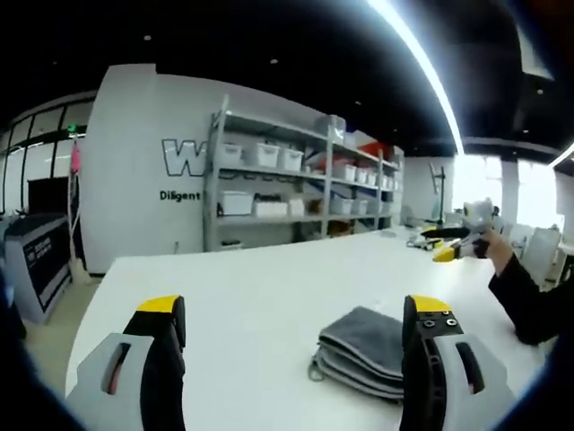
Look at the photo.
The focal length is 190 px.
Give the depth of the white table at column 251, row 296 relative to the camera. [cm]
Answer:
45
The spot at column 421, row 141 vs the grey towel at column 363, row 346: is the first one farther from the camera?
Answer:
yes
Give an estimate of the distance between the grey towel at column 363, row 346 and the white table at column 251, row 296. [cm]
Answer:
32
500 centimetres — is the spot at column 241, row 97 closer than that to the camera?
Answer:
yes
